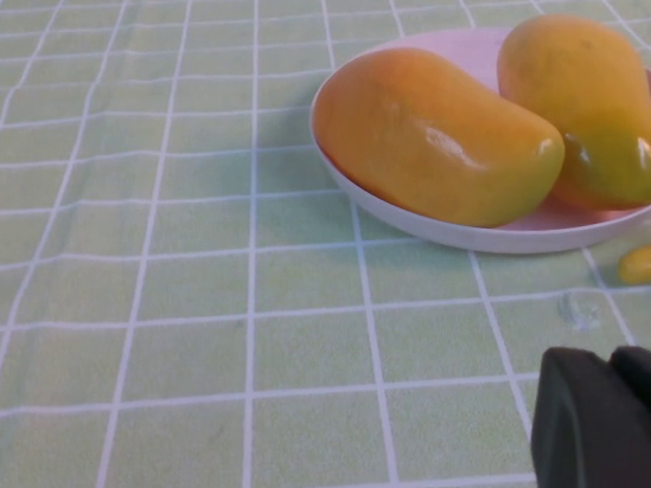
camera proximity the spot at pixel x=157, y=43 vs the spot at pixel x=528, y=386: The spot at pixel x=528, y=386.
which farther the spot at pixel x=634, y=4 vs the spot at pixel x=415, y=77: The spot at pixel x=634, y=4.
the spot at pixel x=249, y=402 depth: 25.9 cm.
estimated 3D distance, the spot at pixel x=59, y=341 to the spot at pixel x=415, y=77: 18.1 cm.
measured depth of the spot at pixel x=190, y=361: 27.5 cm.
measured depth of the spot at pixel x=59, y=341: 28.6 cm.
